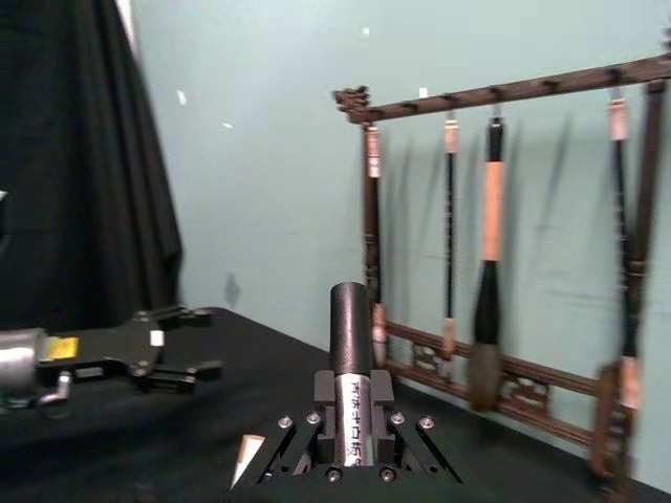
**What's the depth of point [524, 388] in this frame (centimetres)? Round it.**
36 centimetres.

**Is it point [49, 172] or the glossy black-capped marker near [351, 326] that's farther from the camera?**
Point [49, 172].

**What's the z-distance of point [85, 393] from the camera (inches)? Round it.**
22 inches.

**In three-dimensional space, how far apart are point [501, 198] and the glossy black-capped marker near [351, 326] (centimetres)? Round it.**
29 centimetres.

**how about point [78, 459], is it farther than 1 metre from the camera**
No.

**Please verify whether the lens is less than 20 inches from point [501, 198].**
Yes.

